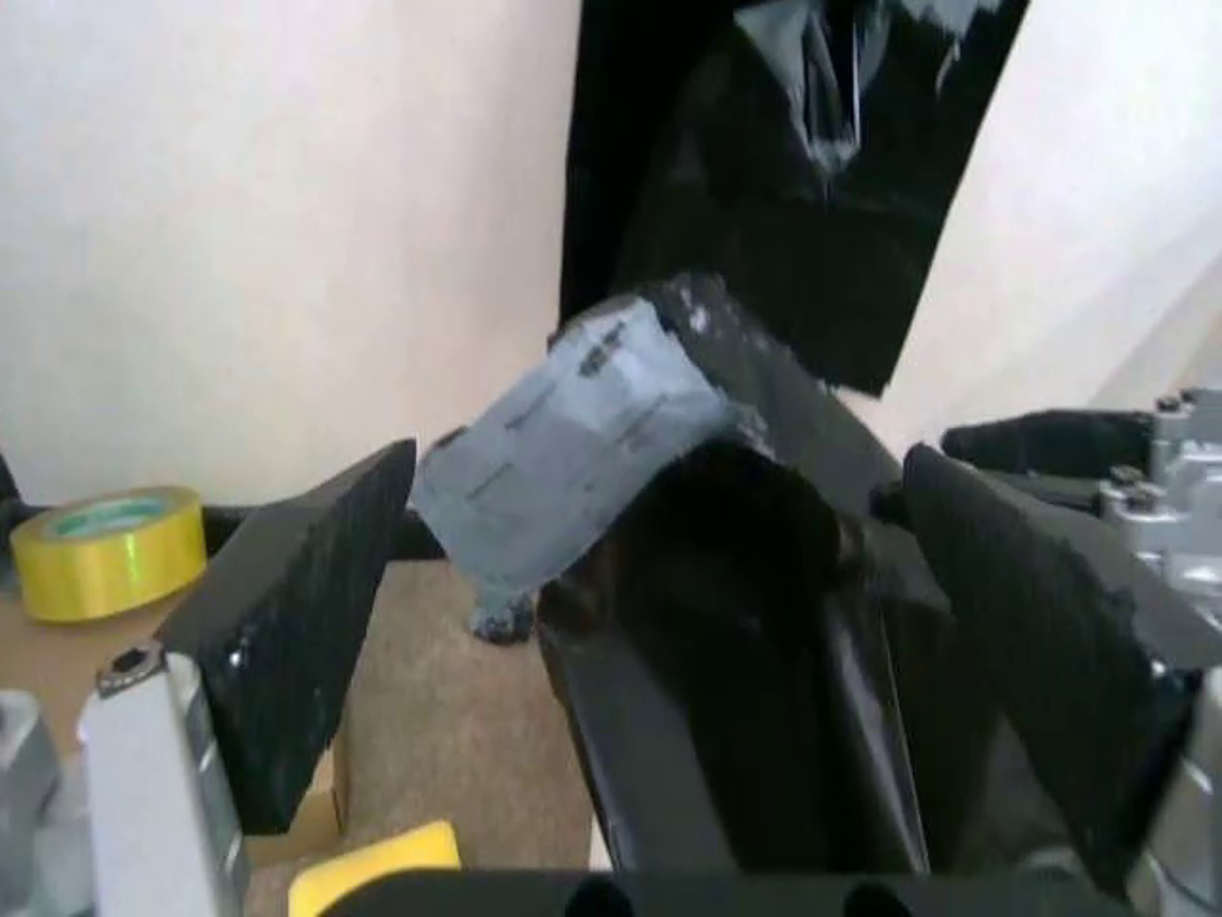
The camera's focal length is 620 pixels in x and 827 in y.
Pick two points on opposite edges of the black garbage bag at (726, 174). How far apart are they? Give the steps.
Physical span ≈ 28.0 cm
Edges: (570, 158), (951, 197)
Apparent span = √((951 − 570)² + (197 − 158)²) = 383 px
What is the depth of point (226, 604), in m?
0.077
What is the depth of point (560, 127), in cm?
46.5
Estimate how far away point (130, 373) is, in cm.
49.7
